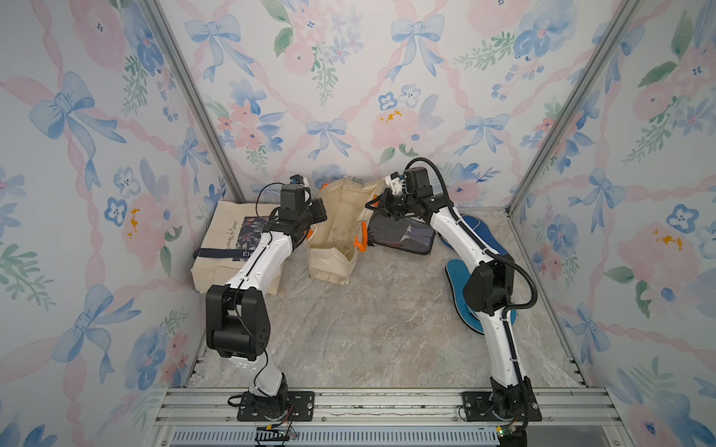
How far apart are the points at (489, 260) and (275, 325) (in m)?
0.680
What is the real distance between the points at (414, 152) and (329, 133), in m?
0.324
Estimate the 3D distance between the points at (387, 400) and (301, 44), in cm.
103.0
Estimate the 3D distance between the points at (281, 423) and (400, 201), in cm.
67.5
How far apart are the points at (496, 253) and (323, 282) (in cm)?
59.9
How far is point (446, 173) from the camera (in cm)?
112.6
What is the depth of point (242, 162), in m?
1.079
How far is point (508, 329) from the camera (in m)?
0.629
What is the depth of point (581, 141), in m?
0.876
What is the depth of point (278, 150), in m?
1.044
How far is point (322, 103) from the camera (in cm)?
91.3
